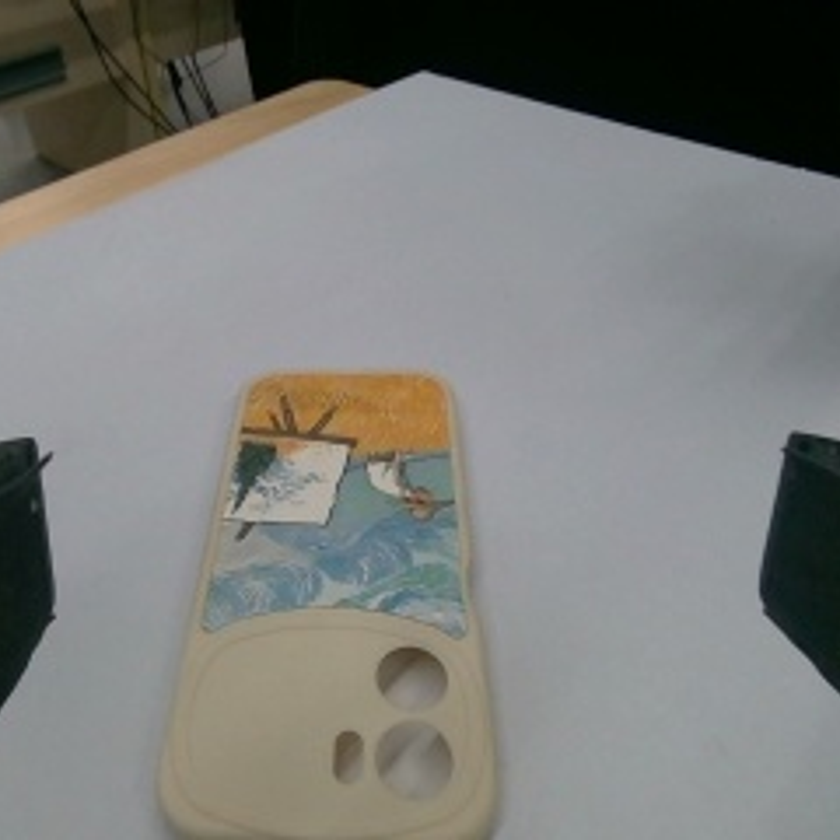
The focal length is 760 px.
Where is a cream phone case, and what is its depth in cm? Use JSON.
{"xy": [330, 726], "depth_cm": 19.0}
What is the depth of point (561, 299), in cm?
33.9
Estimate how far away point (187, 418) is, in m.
0.290
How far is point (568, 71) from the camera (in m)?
1.154
